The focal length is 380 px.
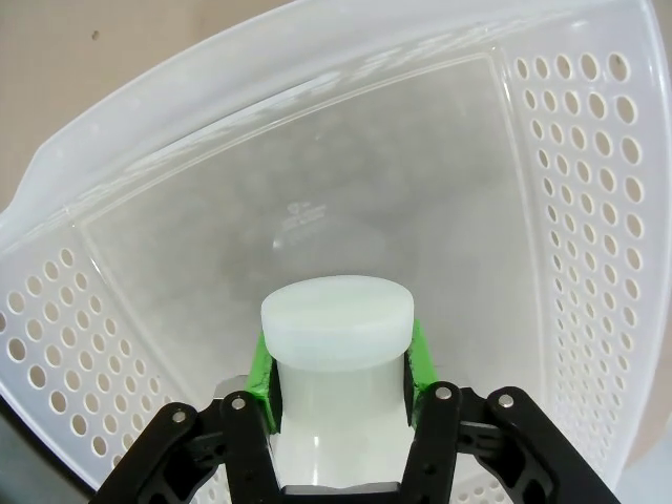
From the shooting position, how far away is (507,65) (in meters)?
0.123

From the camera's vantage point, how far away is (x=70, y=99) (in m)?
0.115

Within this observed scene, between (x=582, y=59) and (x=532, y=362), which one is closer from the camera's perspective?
(x=582, y=59)

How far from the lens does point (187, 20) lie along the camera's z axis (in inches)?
4.34

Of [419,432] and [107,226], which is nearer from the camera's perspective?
[419,432]

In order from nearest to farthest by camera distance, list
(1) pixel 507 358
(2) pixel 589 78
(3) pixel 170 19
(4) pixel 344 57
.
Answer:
(4) pixel 344 57, (2) pixel 589 78, (3) pixel 170 19, (1) pixel 507 358

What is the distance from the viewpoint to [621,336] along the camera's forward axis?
11.5cm

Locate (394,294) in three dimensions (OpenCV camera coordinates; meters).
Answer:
(0.020, 0.011, 0.132)

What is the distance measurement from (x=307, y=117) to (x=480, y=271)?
0.326ft

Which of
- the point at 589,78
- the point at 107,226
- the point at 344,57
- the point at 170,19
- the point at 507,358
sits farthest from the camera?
the point at 507,358

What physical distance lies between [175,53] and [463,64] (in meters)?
0.107

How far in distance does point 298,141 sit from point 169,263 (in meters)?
0.073

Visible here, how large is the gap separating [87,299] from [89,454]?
6.4 centimetres

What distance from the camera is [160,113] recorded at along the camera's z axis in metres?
0.061

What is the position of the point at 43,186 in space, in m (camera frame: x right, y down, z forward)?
(-0.062, -0.016, 0.062)

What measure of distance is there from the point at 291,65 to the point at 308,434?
0.367 feet

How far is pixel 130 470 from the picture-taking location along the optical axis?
72 millimetres

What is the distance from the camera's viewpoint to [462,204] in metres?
0.149

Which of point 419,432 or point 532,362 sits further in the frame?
point 532,362

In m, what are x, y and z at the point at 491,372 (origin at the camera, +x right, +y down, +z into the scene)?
(0.084, 0.060, 0.189)

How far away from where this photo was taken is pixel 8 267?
97 millimetres

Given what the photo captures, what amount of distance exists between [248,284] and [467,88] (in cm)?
11.8

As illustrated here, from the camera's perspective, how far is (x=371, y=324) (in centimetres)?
11.8
